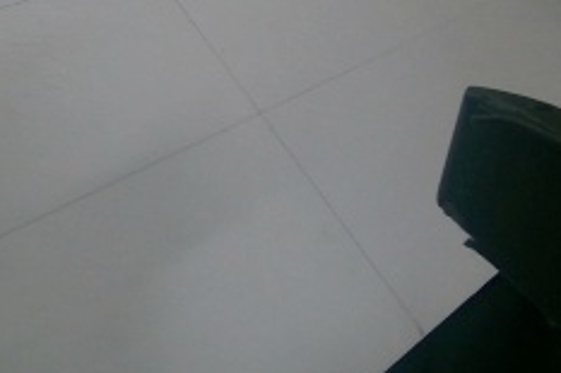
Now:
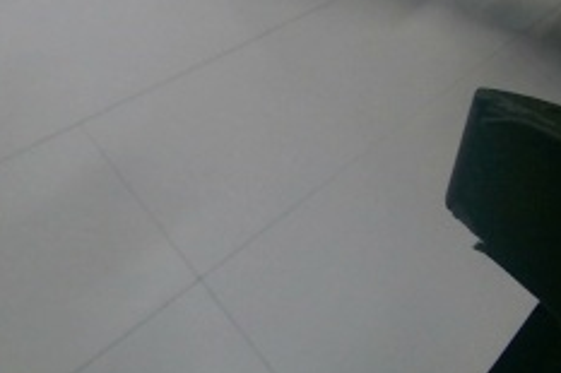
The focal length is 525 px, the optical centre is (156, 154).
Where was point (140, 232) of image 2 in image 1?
[205, 66]
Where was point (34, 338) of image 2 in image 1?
[100, 137]
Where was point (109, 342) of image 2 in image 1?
[171, 152]
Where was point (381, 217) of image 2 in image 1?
[443, 90]
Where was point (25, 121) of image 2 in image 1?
out of view
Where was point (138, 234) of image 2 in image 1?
[203, 68]
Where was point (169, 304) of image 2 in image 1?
[230, 130]
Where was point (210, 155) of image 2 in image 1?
[276, 11]
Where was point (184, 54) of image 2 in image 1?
out of view
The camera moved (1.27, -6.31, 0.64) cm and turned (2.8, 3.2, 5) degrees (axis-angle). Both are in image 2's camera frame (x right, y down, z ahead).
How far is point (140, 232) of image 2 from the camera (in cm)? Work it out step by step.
In image 1: (205, 66)
Lens distortion: small
Without the rotation = (205, 66) rotated by (-2.8, -3.2, -5) degrees = (169, 90)
Shift in y = 90 - 232 = -142 px
Pixels from centre = 90 - 154 = -64 px
Depth = (focal length * move down - pixels from centre * move ahead) / shift = (525 * (-6.31) - (-64) * 0.64) / (-142) = (-3312.75 - (-40.96)) / (-142) = -3271.79 / (-142) = 23.0 cm
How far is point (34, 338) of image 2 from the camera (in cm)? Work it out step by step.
In image 1: (100, 137)
Lens distortion: small
Without the rotation = (100, 137) rotated by (-2.8, -3.2, -5) degrees = (70, 169)
Shift in y = 169 - 338 = -169 px
Pixels from centre = 169 - 154 = 15 px
Depth = (focal length * move down - pixels from centre * move ahead) / shift = (525 * (-6.31) - 15 * 0.64) / (-169) = (-3312.75 - 9.6) / (-169) = -3322.35 / (-169) = 19.7 cm
